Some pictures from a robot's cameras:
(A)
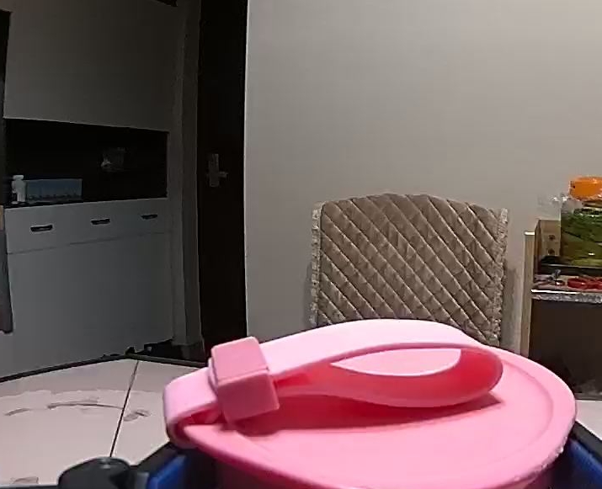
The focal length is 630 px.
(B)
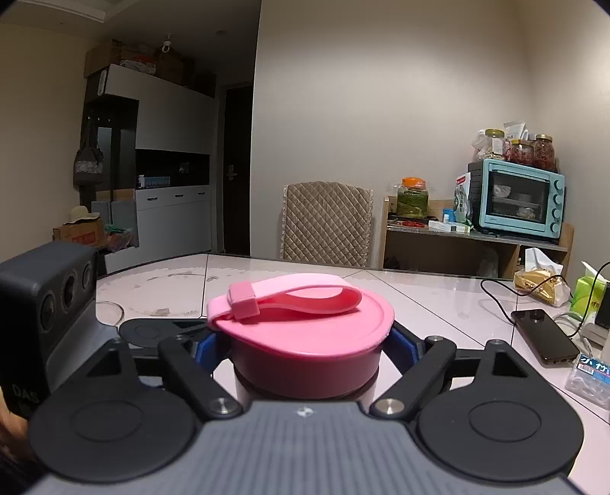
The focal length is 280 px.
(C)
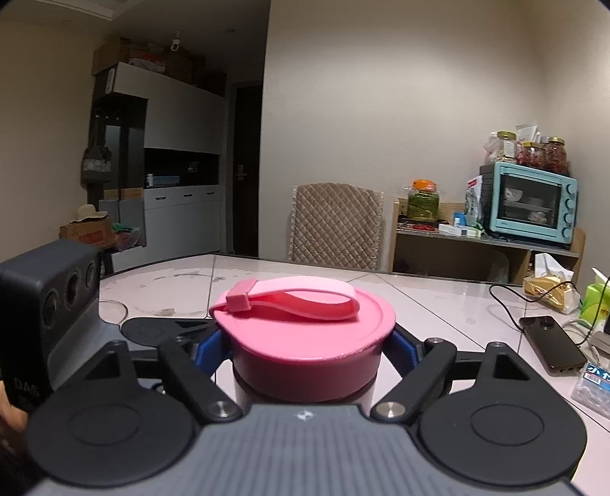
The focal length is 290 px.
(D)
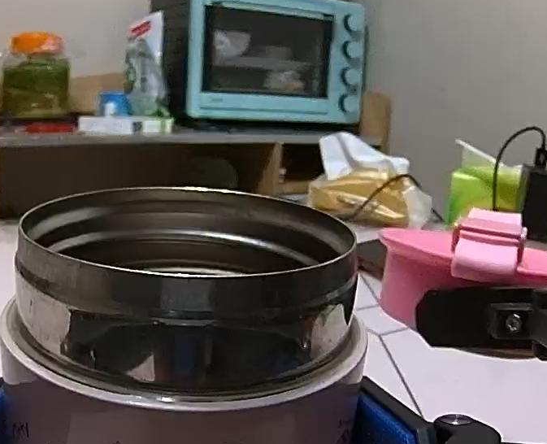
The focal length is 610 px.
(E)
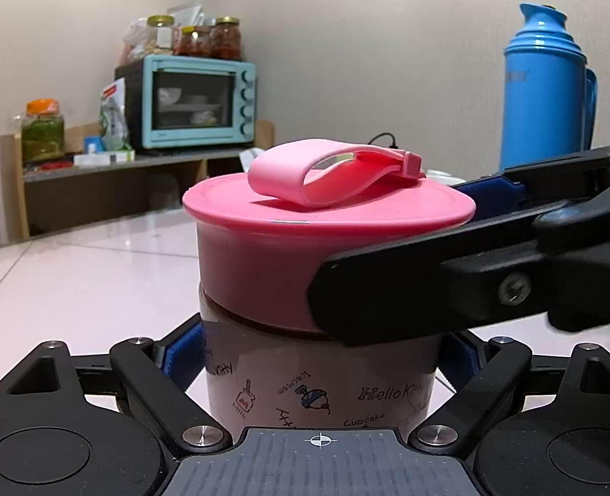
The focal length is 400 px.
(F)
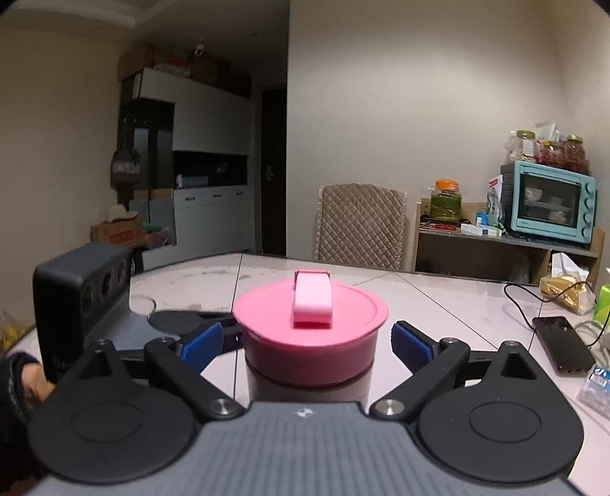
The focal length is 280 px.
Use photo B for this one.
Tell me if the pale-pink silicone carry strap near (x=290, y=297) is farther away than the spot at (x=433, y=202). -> No
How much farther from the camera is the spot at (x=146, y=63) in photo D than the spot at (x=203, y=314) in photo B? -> 0.78 metres
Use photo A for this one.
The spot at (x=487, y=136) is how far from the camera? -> Roughly 1.33 metres
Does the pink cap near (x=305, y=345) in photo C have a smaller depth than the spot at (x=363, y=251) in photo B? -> Yes
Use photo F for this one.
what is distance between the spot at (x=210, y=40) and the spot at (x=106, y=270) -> Roughly 2.65 metres
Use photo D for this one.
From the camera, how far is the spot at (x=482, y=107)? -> Roughly 1.13 metres
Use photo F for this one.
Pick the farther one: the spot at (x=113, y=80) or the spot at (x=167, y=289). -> The spot at (x=113, y=80)
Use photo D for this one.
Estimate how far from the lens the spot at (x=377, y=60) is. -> Roughly 1.35 metres
